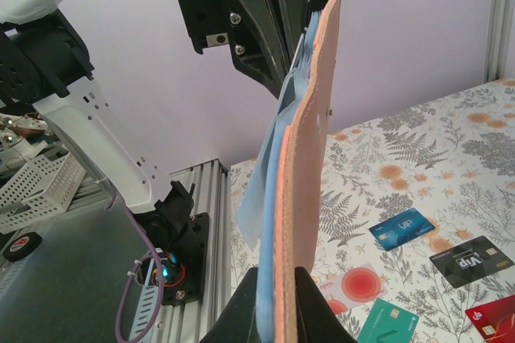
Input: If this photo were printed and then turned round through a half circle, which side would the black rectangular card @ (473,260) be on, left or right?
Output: Left.
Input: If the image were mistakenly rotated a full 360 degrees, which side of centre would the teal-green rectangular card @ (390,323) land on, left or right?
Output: Right.
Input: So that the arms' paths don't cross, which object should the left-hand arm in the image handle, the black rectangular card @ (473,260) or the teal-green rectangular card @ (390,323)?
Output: The teal-green rectangular card.
